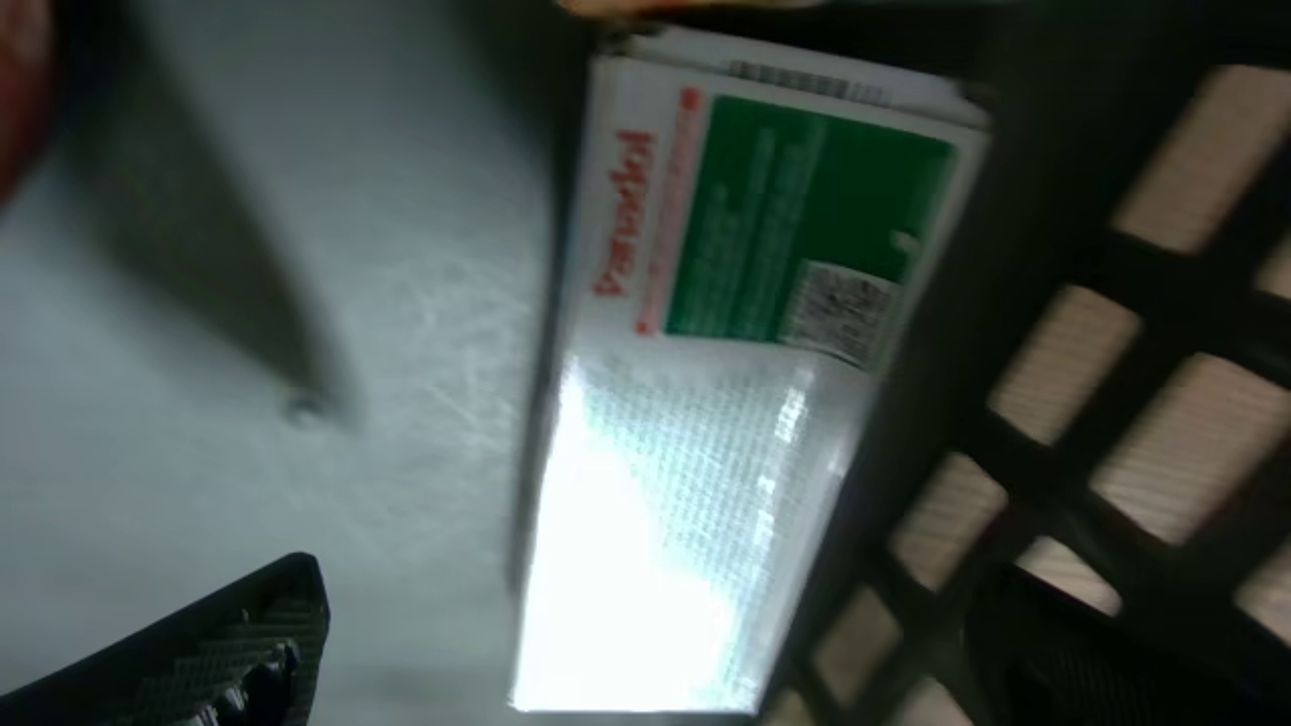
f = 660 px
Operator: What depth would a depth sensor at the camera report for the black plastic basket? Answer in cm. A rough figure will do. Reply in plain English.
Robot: 10 centimeters or so.
